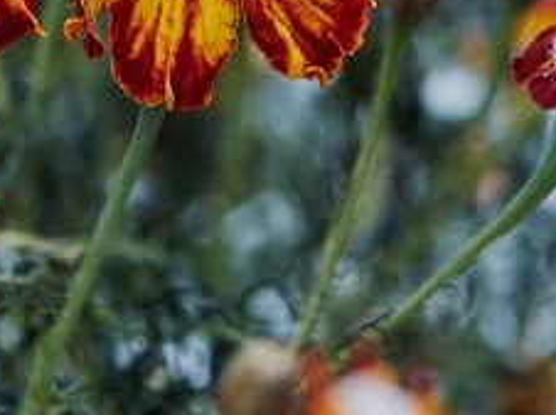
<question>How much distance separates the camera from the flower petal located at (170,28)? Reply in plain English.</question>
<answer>Looks like 14.2 inches.</answer>
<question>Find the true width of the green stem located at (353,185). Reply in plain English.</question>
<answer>It's about 0.1 inches across.</answer>
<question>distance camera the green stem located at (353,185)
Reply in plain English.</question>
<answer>About 15.3 inches from the camera.</answer>
